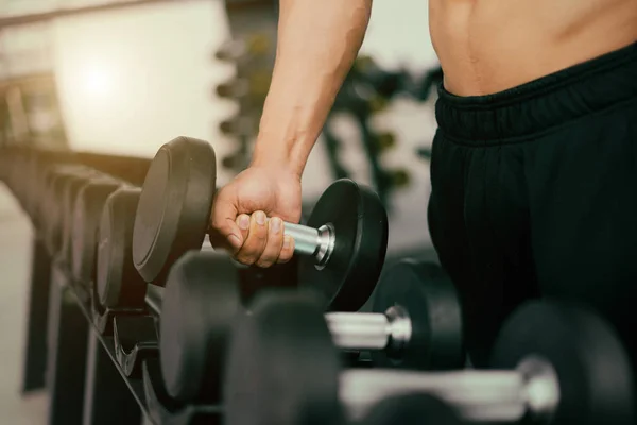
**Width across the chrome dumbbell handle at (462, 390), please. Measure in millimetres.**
The width across the chrome dumbbell handle at (462, 390) works out to 41 millimetres.

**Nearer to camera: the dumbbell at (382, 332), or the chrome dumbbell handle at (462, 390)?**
Between the dumbbell at (382, 332) and the chrome dumbbell handle at (462, 390), the one more in the foreground is the chrome dumbbell handle.

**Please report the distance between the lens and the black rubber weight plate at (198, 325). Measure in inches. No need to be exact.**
The distance from the camera to the black rubber weight plate at (198, 325) is 45 inches.

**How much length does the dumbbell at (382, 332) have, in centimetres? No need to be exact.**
In the real world, the longest dimension of the dumbbell at (382, 332) is about 32 centimetres.

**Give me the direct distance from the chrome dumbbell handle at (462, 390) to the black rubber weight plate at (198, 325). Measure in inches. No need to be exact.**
The vector from the chrome dumbbell handle at (462, 390) to the black rubber weight plate at (198, 325) has a length of 12 inches.

